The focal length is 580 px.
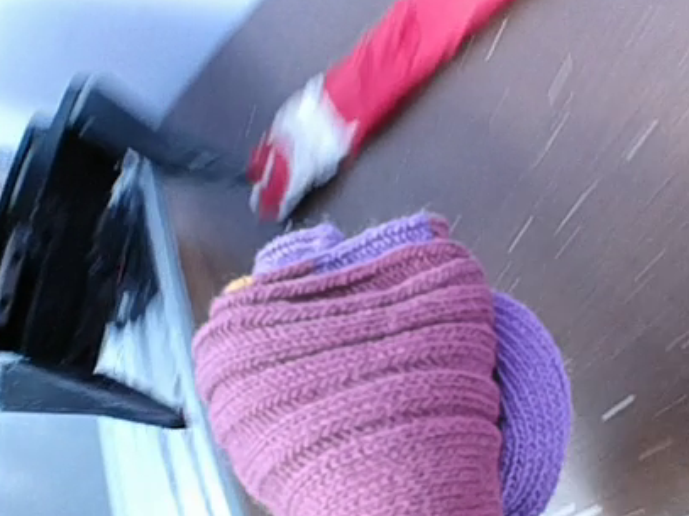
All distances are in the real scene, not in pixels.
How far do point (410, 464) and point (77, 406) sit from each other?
0.545 feet

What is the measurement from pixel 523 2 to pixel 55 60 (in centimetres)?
55.0

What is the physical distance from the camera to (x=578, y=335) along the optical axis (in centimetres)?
21.4

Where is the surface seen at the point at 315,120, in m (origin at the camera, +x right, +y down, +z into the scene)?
(-0.020, -0.091, 0.378)

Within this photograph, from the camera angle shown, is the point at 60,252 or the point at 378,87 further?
the point at 378,87

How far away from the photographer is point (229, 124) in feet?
1.656

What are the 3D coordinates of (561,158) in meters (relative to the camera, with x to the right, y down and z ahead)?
(0.100, -0.046, 0.251)

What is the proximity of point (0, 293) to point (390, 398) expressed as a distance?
0.643ft

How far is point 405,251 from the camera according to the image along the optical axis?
10.0 centimetres

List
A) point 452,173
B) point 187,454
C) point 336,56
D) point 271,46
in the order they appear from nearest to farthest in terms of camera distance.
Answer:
point 452,173, point 187,454, point 336,56, point 271,46

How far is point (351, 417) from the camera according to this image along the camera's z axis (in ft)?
0.258

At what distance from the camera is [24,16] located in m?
0.556

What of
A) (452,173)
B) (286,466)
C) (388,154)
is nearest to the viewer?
(286,466)

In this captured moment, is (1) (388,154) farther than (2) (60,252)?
Yes

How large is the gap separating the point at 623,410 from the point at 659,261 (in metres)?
0.060

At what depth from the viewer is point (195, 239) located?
46.3 cm

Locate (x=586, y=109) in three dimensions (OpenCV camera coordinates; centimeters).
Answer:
(11.5, -7.1, 25.0)

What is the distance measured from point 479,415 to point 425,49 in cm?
29.6

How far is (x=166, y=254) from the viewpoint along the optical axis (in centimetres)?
48.2

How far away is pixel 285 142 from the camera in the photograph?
1.282 feet

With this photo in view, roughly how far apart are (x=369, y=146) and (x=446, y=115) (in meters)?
0.056

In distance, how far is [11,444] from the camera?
0.607 m

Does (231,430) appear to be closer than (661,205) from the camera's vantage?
Yes
